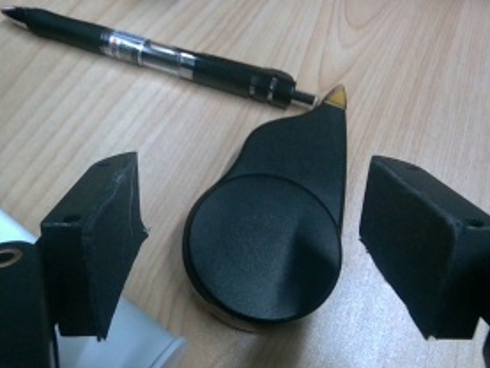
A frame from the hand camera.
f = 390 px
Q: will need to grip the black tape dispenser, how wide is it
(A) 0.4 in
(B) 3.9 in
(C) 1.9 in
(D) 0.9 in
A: (C) 1.9 in
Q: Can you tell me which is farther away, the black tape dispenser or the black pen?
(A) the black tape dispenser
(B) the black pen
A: (B) the black pen
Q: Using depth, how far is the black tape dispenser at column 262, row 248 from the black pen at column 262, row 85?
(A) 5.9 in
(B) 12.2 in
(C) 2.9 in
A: (C) 2.9 in
